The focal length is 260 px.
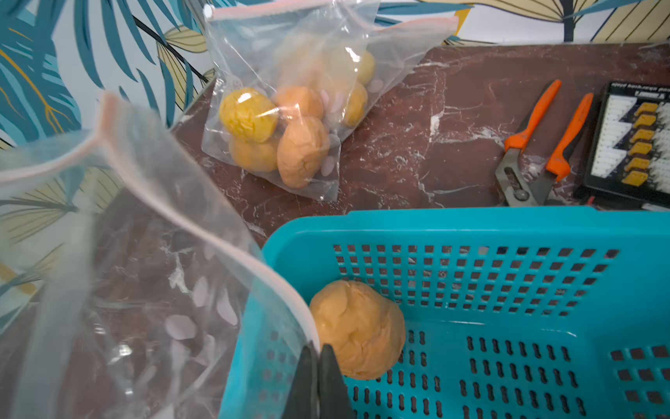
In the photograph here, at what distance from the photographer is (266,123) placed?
294 mm

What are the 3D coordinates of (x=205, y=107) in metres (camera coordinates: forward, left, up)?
(0.508, 0.262, 0.191)

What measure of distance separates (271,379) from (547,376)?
0.201m

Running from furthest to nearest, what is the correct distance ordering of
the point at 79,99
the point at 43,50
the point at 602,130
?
the point at 79,99
the point at 43,50
the point at 602,130

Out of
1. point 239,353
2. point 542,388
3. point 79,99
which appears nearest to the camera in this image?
point 239,353

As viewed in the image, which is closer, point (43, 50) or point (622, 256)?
point (622, 256)

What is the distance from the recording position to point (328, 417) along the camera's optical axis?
6.4cm

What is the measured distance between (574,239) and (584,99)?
22.8 cm

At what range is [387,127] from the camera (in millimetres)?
372

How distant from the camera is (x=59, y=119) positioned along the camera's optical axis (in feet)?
1.305

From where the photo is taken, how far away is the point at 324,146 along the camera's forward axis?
29.4cm

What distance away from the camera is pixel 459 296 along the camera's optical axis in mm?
216

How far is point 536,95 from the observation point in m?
0.346

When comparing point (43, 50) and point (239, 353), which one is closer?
point (239, 353)

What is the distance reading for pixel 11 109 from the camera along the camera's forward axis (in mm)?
348

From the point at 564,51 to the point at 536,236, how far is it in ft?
1.153

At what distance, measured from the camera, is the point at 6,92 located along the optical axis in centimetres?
34.0

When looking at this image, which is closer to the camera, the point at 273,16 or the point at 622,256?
the point at 622,256

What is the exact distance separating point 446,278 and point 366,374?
88 mm

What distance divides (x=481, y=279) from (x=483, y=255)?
2.7cm

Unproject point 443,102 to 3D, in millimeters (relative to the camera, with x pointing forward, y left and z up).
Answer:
(374, -147, 137)

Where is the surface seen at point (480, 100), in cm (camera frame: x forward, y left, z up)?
(36.0, -18.9, 13.3)

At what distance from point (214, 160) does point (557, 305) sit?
0.442m
